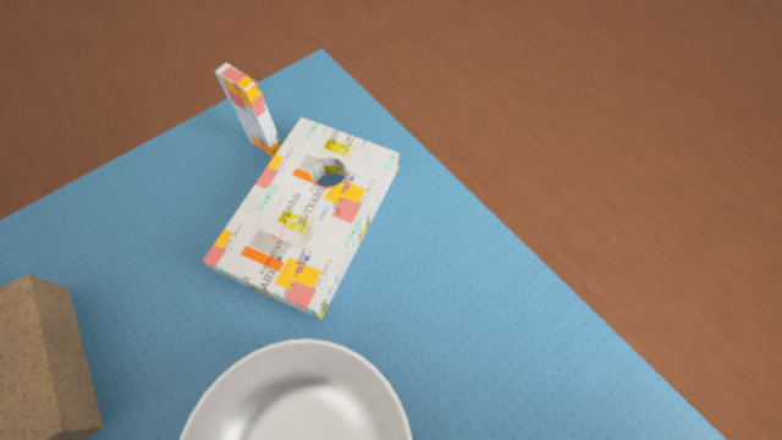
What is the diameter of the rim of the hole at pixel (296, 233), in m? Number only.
0.03

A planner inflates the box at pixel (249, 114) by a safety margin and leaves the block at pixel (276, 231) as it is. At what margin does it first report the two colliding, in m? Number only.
0.01

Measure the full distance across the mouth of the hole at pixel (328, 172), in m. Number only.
0.04

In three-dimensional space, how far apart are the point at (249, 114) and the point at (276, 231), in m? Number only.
0.12

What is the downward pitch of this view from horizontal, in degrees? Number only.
64

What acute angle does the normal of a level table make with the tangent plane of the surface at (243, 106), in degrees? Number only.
0

